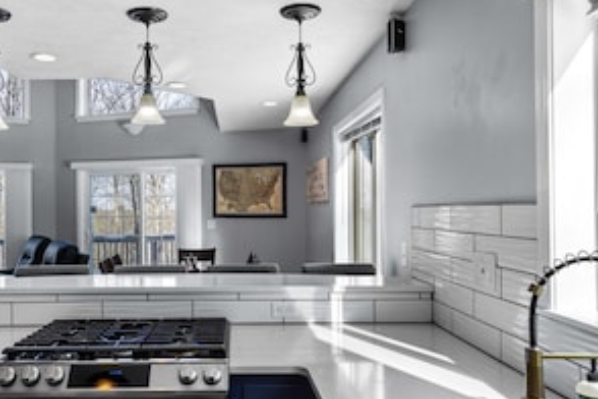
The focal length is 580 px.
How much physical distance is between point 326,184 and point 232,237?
1955mm

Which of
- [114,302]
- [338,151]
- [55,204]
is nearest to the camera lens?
[114,302]

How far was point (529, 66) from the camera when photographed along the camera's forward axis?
1799mm

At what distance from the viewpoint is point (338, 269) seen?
367 centimetres

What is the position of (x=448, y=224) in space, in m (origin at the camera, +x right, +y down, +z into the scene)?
(0.53, 0.10, 2.39)

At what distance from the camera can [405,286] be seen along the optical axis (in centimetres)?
261

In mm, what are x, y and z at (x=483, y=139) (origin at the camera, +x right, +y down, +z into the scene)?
(577, -198, 2126)

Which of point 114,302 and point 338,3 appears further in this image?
point 338,3

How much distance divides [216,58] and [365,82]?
0.99 metres

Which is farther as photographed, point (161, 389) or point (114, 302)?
point (114, 302)

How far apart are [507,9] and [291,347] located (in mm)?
1258

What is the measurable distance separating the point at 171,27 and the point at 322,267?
169 centimetres

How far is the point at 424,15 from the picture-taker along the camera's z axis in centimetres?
268

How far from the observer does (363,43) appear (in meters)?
3.56

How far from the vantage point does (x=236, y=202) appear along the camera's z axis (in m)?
7.37

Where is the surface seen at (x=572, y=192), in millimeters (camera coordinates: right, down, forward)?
(665, -17, 1690)

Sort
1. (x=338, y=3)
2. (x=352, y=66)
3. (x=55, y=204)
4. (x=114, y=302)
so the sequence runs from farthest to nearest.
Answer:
1. (x=55, y=204)
2. (x=352, y=66)
3. (x=338, y=3)
4. (x=114, y=302)

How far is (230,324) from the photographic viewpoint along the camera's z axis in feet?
7.80

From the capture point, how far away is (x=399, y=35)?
291cm

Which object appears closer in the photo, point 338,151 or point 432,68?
point 432,68

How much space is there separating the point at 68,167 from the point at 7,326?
5.51 meters

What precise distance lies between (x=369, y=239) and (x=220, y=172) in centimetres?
313

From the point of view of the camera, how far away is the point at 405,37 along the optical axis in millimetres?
2907
